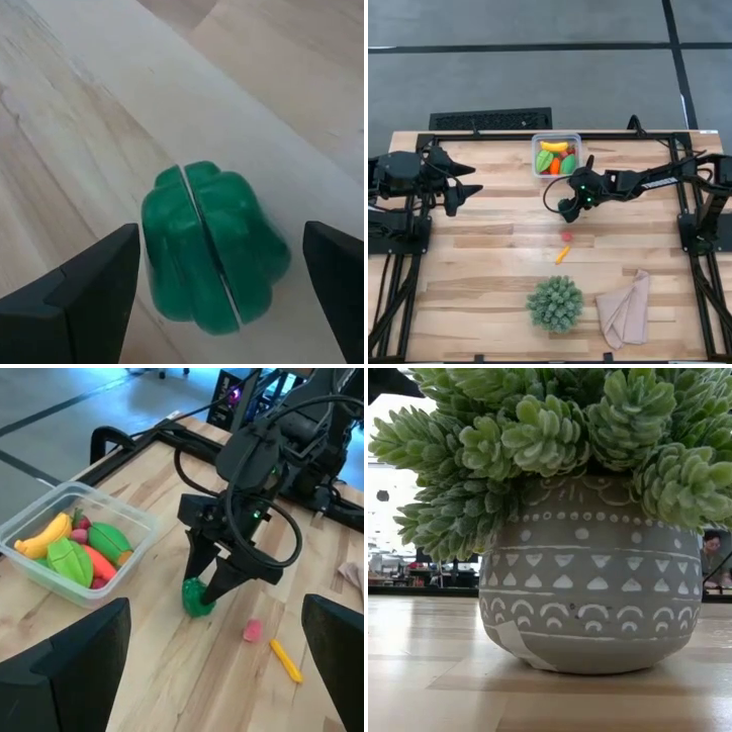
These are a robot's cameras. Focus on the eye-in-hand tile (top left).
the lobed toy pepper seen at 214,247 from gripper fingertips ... 18 millimeters.
